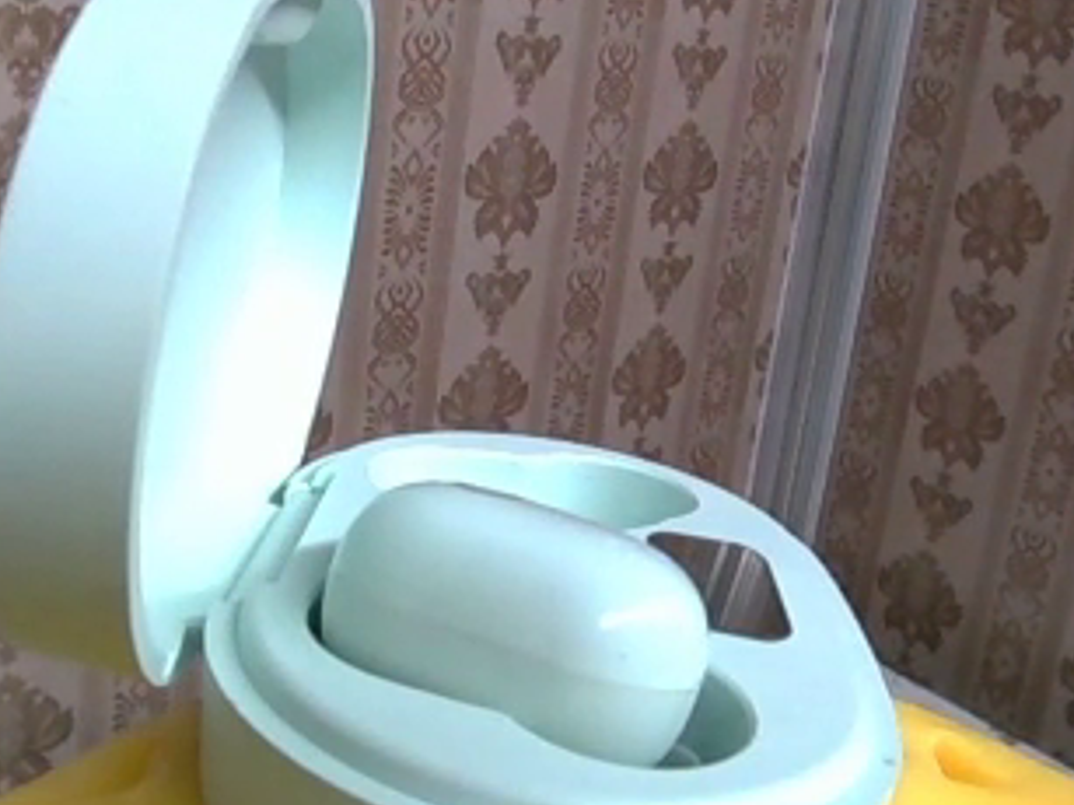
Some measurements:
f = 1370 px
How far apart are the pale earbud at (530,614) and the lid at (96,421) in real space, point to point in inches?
Around 0.9 inches
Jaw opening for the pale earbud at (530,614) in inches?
Around 0.4 inches
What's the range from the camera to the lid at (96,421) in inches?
Around 2.4 inches
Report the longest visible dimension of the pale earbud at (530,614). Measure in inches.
Around 0.8 inches
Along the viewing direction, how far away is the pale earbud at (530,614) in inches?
Around 2.7 inches
